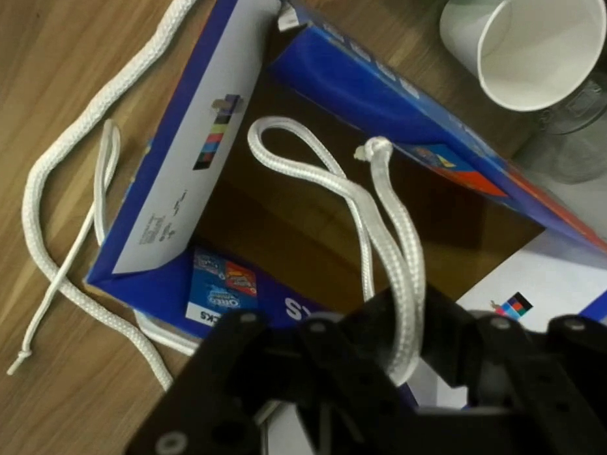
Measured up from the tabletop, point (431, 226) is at 2.3 cm.
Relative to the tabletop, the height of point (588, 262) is 19.8 cm.
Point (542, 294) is 19.8 cm above the tabletop.
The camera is 43.4 cm above the tabletop.
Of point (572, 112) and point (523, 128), point (523, 128) is lower.
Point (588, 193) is 7.2 cm above the tabletop.
